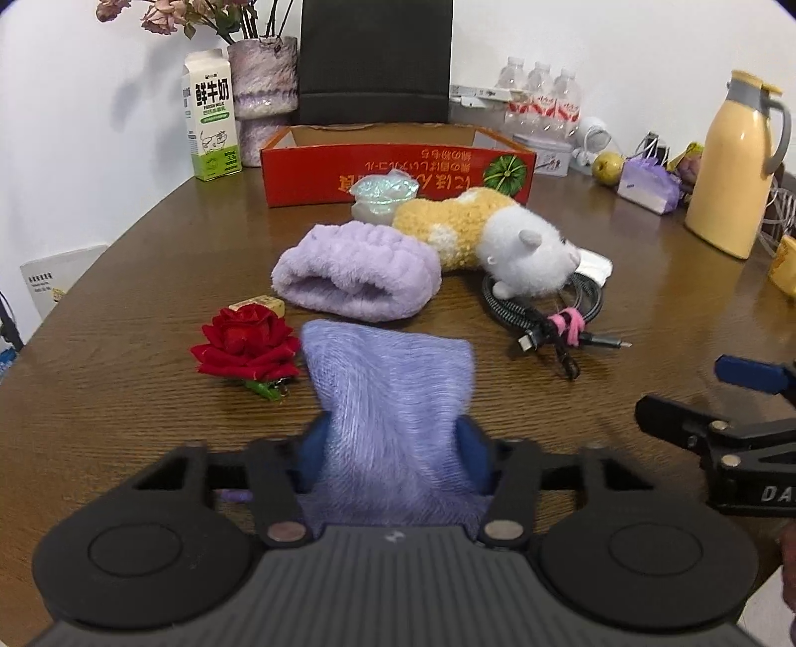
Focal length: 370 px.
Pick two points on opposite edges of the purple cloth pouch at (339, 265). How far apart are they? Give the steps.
Actual size ≈ 9.8 cm
Edges: (283, 253), (439, 287)
Apparent size = √((439 − 283)² + (287 − 253)²) = 160 px
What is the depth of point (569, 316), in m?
0.214
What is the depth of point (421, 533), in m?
0.060
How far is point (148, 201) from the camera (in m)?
0.692
